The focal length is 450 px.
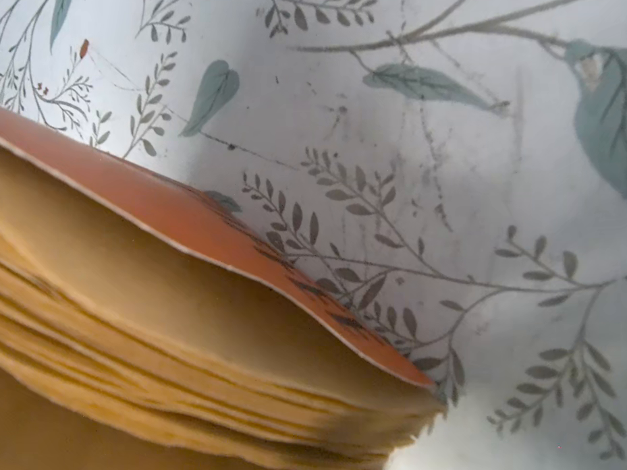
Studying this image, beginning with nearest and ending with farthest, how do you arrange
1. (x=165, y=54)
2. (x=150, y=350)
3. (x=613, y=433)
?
(x=150, y=350)
(x=613, y=433)
(x=165, y=54)

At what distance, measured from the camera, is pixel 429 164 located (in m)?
0.128

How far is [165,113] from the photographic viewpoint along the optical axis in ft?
0.613

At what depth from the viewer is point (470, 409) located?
115 mm

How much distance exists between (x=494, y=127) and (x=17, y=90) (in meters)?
0.245

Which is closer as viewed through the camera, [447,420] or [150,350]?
[150,350]

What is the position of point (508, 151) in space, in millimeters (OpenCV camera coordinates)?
(50, -20, 118)

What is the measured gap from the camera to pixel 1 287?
0.072m

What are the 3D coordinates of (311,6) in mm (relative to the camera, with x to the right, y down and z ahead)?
(-1, -70, 155)

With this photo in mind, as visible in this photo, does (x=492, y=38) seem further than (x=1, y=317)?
Yes

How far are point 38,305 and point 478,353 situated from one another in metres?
0.098

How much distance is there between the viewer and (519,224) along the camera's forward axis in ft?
0.375

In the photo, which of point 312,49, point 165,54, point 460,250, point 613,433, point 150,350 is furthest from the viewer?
point 165,54

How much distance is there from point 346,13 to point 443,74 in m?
0.039

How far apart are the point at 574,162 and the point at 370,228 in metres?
0.055

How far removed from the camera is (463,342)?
0.118m

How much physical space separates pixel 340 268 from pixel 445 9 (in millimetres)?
75

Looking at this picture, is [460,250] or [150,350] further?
[460,250]

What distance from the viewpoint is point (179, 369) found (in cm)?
7.6

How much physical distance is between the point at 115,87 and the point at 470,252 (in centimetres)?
16.7

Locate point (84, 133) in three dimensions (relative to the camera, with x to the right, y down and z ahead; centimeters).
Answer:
(-10.6, -4.3, 21.4)

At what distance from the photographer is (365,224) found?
0.447 ft

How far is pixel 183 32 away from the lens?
18.6cm
